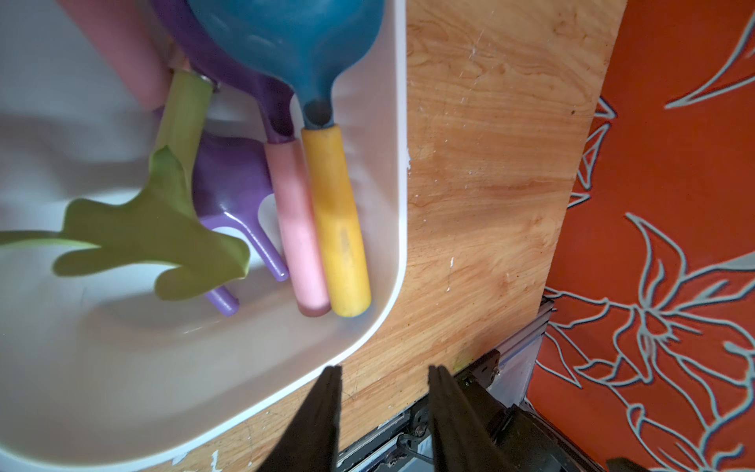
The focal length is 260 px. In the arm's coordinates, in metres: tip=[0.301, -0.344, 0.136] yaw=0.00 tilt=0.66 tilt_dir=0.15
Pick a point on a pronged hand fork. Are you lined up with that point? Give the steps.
Pronged hand fork: at (228, 179)
Where the gripper would land if lowered straight down: (298, 278)
Offset right in the image ~ -0.025 m
Offset up in the image ~ 0.057 m
Image right, in the arm's axes = (cos(yaw), sin(yaw)) = (cos(0.00), sin(0.00)) = (1.000, 0.000)
Image up, in the arm's axes = (-sin(yaw), cos(yaw)) = (0.000, 1.000)
Move = offset right * image right + offset up * image up = -0.025 * (1.000, 0.000) + 0.057 * (0.000, 1.000) = (-0.025, 0.057) m
Goal = tip + move = (0.301, -0.344) + (-0.025, 0.057) = (0.276, -0.287) m
Length of the move = sqrt((-0.025)**2 + 0.057**2) = 0.062 m
Lined up (within 0.02 m)? 0.062 >= 0.02, so no
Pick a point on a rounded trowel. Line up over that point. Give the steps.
Rounded trowel: at (295, 44)
Where the gripper would land if lowered straight down: (298, 278)
Offset right in the image ~ 0.001 m
Offset up in the image ~ 0.105 m
Image right, in the arm's axes = (cos(yaw), sin(yaw)) = (cos(0.00), sin(0.00)) = (1.000, 0.000)
Image up, in the arm's axes = (-sin(yaw), cos(yaw)) = (0.000, 1.000)
Move = offset right * image right + offset up * image up = 0.001 * (1.000, 0.000) + 0.105 * (0.000, 1.000) = (0.001, 0.105) m
Goal = tip + move = (0.301, -0.344) + (0.001, 0.105) = (0.302, -0.239) m
Length of the move = sqrt(0.001**2 + 0.105**2) = 0.105 m
Lined up before the move (within 0.02 m)? 0.105 >= 0.02, so no
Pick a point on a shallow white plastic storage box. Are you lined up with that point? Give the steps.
Shallow white plastic storage box: at (123, 387)
Where the gripper would land if lowered straight down: (298, 278)
Offset right in the image ~ -0.085 m
Offset up in the image ~ -0.027 m
Image right, in the arm's axes = (cos(yaw), sin(yaw)) = (cos(0.00), sin(0.00)) = (1.000, 0.000)
Image up, in the arm's axes = (-sin(yaw), cos(yaw)) = (0.000, 1.000)
Move = offset right * image right + offset up * image up = -0.085 * (1.000, 0.000) + (-0.027) * (0.000, 1.000) = (-0.085, -0.027) m
Goal = tip + move = (0.301, -0.344) + (-0.085, -0.027) = (0.216, -0.371) m
Length of the move = sqrt((-0.085)**2 + (-0.027)**2) = 0.089 m
Lined up (within 0.02 m)? 0.089 >= 0.02, so no
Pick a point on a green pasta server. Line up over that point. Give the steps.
Green pasta server: at (154, 241)
Where the gripper would land if lowered straight down: (298, 278)
Offset right in the image ~ -0.055 m
Offset up in the image ~ 0.043 m
Image right, in the arm's axes = (cos(yaw), sin(yaw)) = (cos(0.00), sin(0.00)) = (1.000, 0.000)
Image up, in the arm's axes = (-sin(yaw), cos(yaw)) = (0.000, 1.000)
Move = offset right * image right + offset up * image up = -0.055 * (1.000, 0.000) + 0.043 * (0.000, 1.000) = (-0.055, 0.043) m
Goal = tip + move = (0.301, -0.344) + (-0.055, 0.043) = (0.246, -0.301) m
Length of the move = sqrt((-0.055)**2 + 0.043**2) = 0.070 m
Lined up before the move (within 0.02 m)? 0.070 >= 0.02, so no
